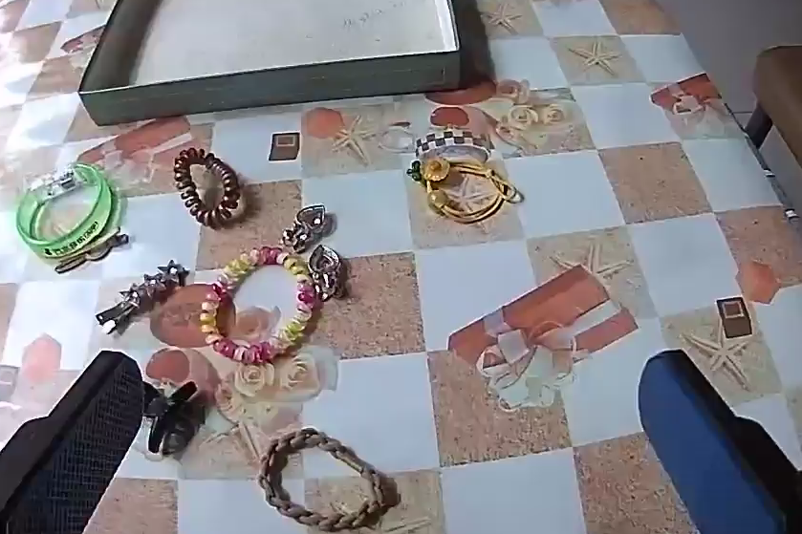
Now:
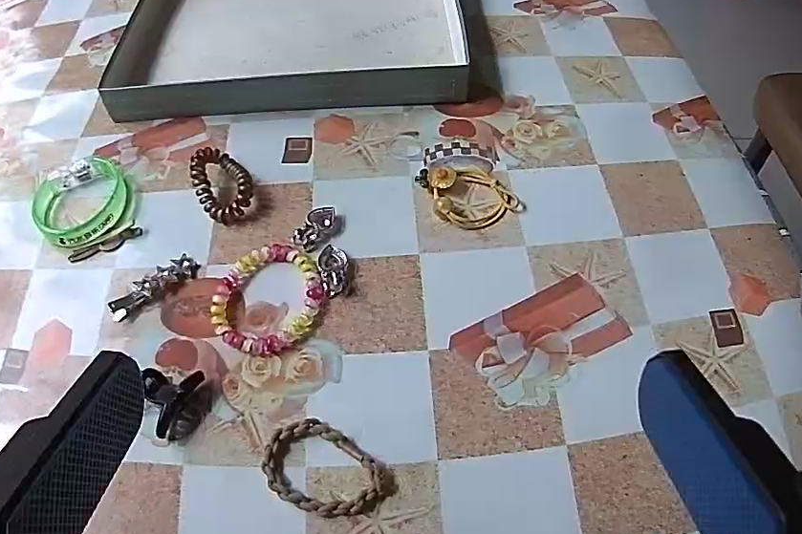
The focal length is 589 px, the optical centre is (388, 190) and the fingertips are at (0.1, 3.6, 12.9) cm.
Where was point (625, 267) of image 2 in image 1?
[629, 257]
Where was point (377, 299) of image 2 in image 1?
[372, 300]
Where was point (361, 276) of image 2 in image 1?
[355, 276]
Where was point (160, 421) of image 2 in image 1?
[152, 435]
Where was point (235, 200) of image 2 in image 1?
[222, 201]
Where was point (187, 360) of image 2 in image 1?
[179, 371]
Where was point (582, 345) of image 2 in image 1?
[587, 340]
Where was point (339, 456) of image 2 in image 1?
[338, 467]
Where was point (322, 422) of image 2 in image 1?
[319, 432]
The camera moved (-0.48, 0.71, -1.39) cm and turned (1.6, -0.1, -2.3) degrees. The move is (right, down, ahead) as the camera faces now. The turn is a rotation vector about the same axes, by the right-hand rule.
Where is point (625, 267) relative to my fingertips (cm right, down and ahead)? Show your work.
Same point in image 1: (629, 257)
Lens distortion: noticeable, but triangulation still works here
Corrected for the turn = (629, 257) rotated by (-1.6, 0.1, 2.3) degrees = (628, 283)
Shift in y = 283 - 267 = 16 px
Pixels from centre = 283 - 190 = 93 px
Depth = (focal length × move down - pixels from centre × move ahead) / shift = (589 × 0.71 - 93 × (-1.39)) / 16 = (418.19 - (-129.27)) / 16 = 547.46 / 16 = 34.2 cm
Right of the camera ≈ 14.7 cm
Down from the camera ≈ 4.8 cm
Offset = (right, down, depth) - fingertips = (14.7, 4.8, 34.2) - (0.1, 3.6, 12.9) = (14.6, 1.2, 21.3) cm
Is that point where the fingertips would close? no
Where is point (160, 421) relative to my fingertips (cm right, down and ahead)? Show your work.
Same point in image 1: (152, 435)
Lens distortion: too large to triangulate
Depth ≈ 27.6 cm
Right of the camera ≈ -12.0 cm
Down from the camera ≈ 12.2 cm
Offset = (right, down, depth) - fingertips = (-12.0, 12.2, 27.6) - (0.1, 3.6, 12.9) = (-12.1, 8.6, 14.7) cm
Is that point where the fingertips would close? no
